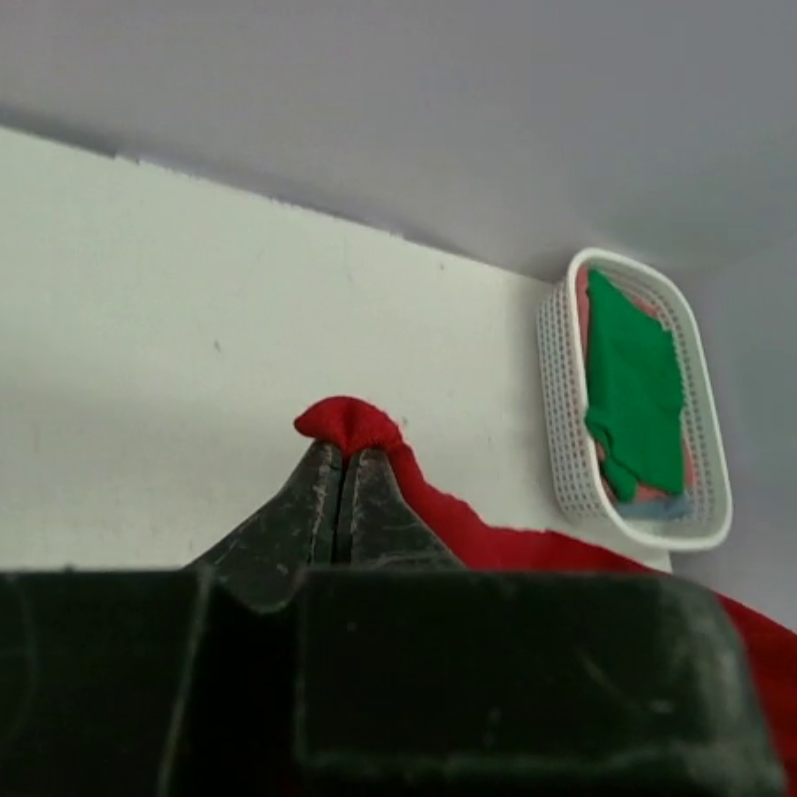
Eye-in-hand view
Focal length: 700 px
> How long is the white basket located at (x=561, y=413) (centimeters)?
35.7 centimeters.
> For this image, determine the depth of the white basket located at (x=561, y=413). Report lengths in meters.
0.784 meters.
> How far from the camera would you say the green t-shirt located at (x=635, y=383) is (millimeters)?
835 millimeters.
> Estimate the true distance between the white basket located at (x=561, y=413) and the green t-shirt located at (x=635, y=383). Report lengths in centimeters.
12.1 centimeters.
